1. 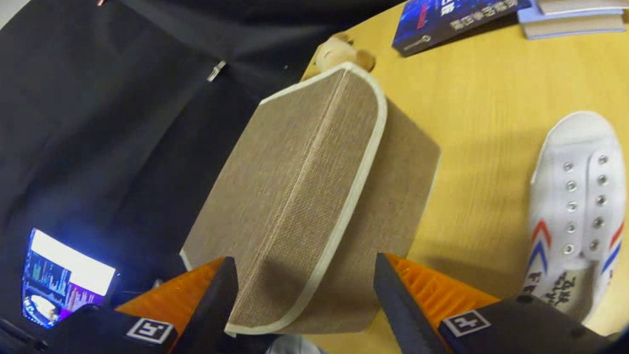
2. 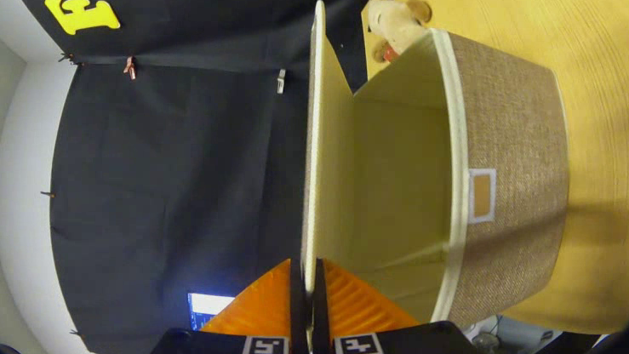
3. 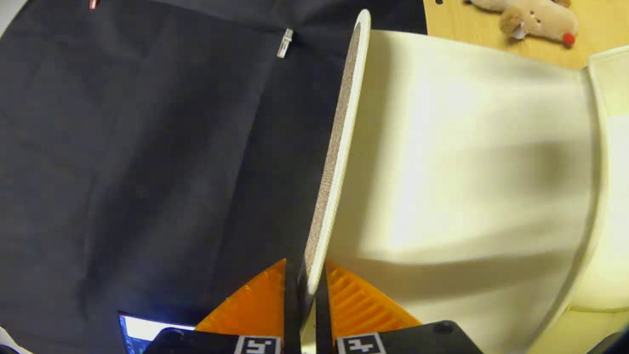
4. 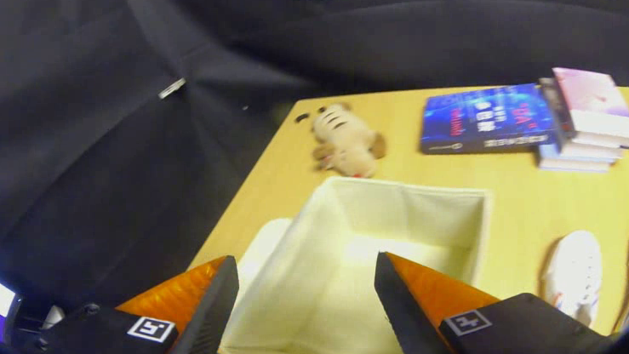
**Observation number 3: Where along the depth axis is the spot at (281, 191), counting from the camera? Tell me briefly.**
Roughly 756 mm from the viewpoint.

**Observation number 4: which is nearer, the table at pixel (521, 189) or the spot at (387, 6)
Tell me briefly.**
The table at pixel (521, 189) is nearer.

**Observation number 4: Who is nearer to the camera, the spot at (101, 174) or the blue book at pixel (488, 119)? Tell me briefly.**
The blue book at pixel (488, 119) is in front.

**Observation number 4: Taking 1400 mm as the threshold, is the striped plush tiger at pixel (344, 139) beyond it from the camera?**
no

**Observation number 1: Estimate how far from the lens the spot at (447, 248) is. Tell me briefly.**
Close to 252 mm.

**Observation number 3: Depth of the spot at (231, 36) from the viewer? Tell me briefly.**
Its depth is about 689 mm.

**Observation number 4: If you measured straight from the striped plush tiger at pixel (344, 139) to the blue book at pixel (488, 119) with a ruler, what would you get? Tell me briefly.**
About 298 mm, straight-line.

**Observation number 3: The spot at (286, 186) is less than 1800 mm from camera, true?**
yes

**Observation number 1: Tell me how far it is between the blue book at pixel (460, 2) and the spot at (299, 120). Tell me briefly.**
Around 348 mm.

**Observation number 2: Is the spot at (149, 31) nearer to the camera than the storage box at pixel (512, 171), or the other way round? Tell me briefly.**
The closer one is the storage box at pixel (512, 171).

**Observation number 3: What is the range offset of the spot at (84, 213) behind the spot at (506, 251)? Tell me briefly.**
Looks like 393 mm.

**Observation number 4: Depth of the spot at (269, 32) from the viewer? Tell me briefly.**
I'd say 718 mm.

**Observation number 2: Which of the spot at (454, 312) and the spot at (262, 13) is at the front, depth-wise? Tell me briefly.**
The nearer one is the spot at (454, 312).

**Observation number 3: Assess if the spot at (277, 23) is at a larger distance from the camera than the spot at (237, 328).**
yes

